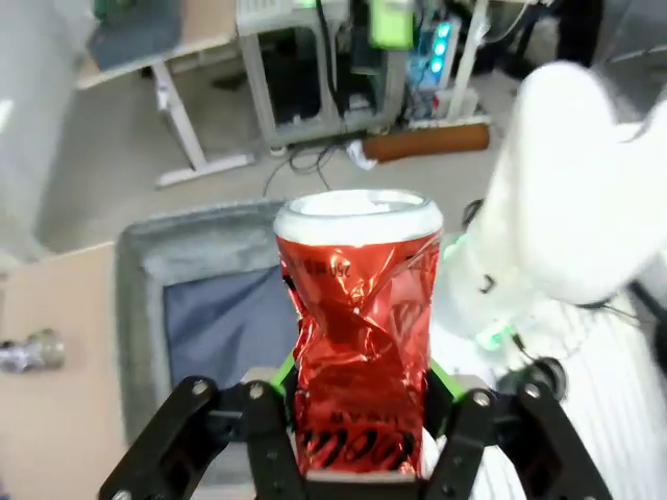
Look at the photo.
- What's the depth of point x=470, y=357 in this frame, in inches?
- around 22 in
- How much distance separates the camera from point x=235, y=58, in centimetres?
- around 212 cm
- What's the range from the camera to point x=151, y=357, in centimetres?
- around 39 cm
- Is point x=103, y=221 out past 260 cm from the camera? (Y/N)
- N
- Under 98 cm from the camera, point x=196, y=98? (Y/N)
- N
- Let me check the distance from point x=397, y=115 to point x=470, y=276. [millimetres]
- around 1403 mm
